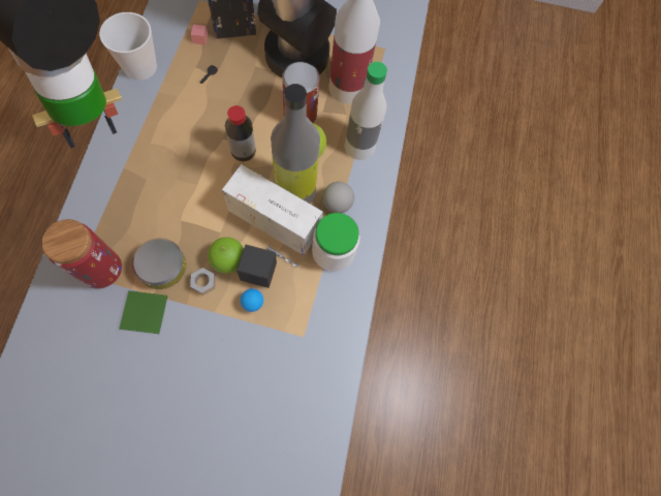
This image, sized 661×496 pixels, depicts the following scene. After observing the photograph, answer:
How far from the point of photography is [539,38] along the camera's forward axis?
2.07 metres

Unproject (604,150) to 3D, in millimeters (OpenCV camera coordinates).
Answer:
(1021, -363, 1915)

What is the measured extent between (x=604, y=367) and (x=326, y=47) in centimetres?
133.5

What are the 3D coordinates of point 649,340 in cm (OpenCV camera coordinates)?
(104.6, 30.3, 168.8)

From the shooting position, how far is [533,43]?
6.744 ft

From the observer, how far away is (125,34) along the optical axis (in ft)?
3.26

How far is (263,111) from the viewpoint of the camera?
101.8 cm

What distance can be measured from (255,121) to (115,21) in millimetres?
313

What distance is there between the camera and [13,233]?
1.67m

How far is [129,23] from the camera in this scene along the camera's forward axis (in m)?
0.97

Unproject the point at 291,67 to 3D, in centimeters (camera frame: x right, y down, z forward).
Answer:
(-6.9, -31.9, 91.0)

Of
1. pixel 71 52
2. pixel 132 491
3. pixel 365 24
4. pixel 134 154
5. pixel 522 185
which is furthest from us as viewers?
pixel 522 185

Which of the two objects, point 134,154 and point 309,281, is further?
point 134,154

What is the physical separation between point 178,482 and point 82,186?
54.3 centimetres

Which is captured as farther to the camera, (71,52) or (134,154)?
(134,154)

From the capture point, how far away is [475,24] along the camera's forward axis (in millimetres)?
2069

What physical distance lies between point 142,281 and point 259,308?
0.20 metres

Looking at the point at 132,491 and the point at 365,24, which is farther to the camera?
the point at 365,24

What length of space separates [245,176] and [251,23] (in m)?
0.38

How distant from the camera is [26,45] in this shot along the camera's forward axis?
52.6 centimetres

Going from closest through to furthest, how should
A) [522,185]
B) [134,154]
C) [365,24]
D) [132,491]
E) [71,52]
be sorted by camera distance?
[71,52]
[132,491]
[365,24]
[134,154]
[522,185]

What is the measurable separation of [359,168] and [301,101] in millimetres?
328

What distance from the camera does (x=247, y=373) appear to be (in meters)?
0.85
